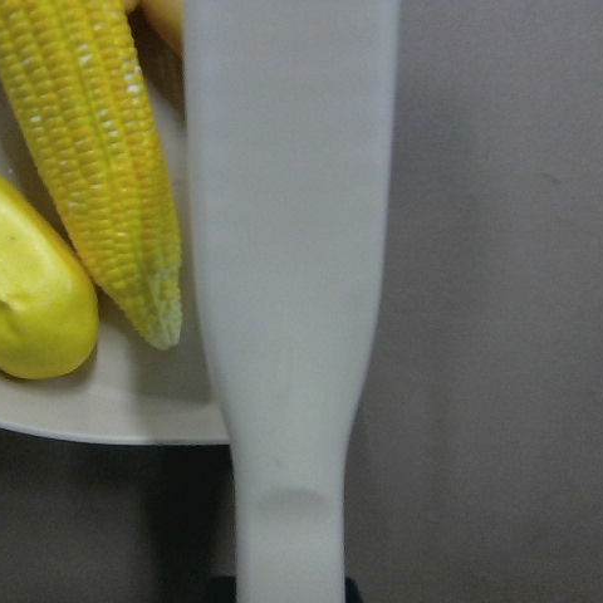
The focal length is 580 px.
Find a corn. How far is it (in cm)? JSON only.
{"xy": [62, 53], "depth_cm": 20.0}
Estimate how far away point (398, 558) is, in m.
0.259
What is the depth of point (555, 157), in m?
0.247
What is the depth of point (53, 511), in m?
0.287
